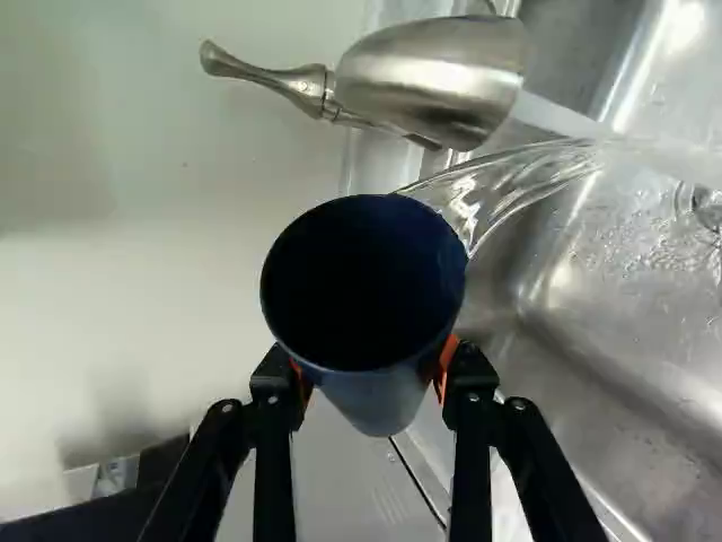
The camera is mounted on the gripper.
closer one (point column 167, row 368, the shiny tap at column 430, row 78)	shiny tap at column 430, row 78
point column 117, row 178 distance from lens (m)	0.302
farther target (point column 301, row 158, point column 194, row 139)	point column 301, row 158
point column 216, row 213 distance to camera (m)	0.367
camera depth of point column 376, row 469 (m)	0.414
distance point column 167, row 368 to the shiny tap at column 430, row 78 (m)	0.543
